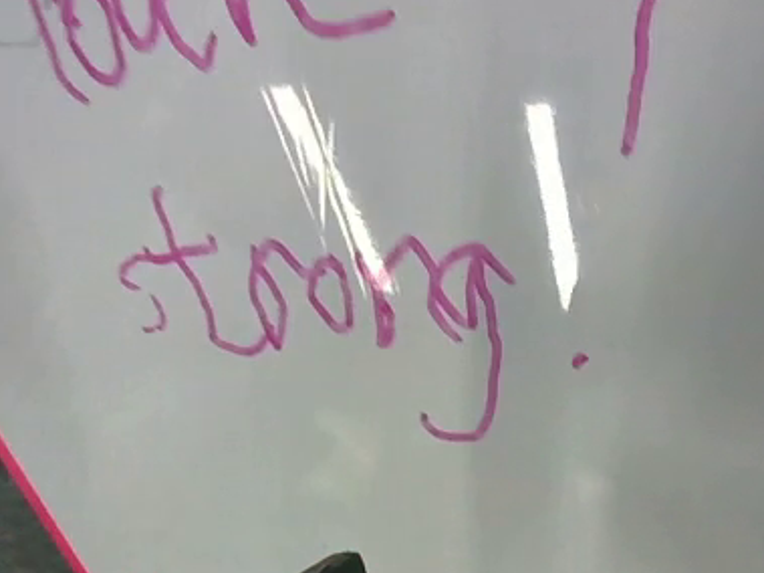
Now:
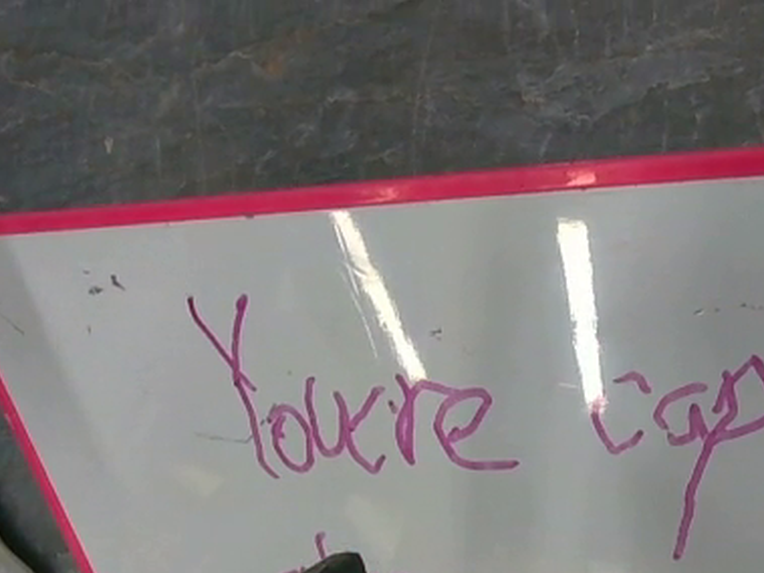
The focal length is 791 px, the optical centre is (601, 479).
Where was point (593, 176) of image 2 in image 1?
out of view
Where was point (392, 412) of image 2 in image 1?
out of view
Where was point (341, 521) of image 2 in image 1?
[178, 164]
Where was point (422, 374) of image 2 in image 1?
out of view
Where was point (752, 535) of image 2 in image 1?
[730, 99]
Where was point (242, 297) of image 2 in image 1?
out of view
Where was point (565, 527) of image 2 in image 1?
[466, 124]
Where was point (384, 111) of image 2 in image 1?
out of view
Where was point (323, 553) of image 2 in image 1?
[166, 217]
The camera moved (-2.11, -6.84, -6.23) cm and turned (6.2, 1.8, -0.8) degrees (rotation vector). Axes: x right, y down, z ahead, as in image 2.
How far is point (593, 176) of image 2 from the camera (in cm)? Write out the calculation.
Same point in image 1: out of view, so can't triangulate
Depth by eye: about 17.8 cm
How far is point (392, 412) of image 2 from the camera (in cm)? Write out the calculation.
Same point in image 1: out of view, so can't triangulate
Depth by eye: about 22.3 cm
